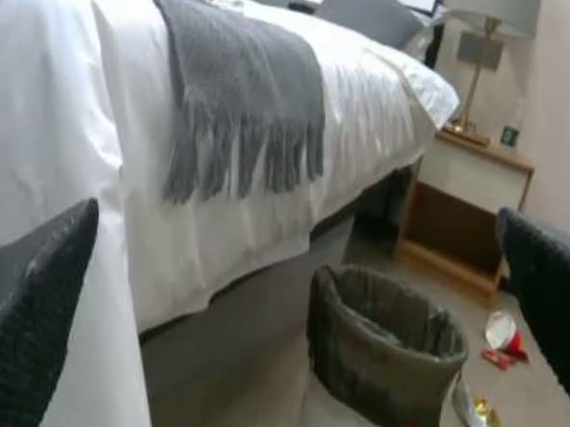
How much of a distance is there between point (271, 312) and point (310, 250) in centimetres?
17.2

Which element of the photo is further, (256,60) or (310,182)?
(310,182)

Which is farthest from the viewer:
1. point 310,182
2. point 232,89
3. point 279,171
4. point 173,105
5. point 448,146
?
point 448,146

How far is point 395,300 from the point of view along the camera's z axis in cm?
90.4

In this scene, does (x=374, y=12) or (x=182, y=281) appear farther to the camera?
(x=374, y=12)

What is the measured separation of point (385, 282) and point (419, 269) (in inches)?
41.29

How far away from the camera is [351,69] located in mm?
1062

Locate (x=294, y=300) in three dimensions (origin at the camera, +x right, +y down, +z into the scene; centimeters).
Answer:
(1.9, 16.1, 117.0)

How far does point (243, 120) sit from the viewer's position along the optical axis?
0.620 meters

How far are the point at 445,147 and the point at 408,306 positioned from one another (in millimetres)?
1021

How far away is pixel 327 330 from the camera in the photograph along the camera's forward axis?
0.739 metres

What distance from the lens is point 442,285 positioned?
185.4cm

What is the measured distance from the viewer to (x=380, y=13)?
6.115 feet

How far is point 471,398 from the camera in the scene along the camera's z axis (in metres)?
1.140

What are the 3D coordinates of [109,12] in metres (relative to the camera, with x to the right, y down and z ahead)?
(-0.165, -0.142, 0.422)

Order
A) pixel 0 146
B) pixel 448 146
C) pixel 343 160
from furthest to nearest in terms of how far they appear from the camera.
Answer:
pixel 448 146
pixel 343 160
pixel 0 146

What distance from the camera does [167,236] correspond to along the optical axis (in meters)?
0.520

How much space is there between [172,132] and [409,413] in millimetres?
467

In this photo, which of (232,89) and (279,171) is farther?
(279,171)

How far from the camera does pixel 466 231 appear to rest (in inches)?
78.25

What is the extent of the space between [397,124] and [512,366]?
0.653 meters

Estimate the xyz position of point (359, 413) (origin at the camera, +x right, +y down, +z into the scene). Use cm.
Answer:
(10.9, 22.3, 71.4)

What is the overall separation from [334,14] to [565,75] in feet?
2.980
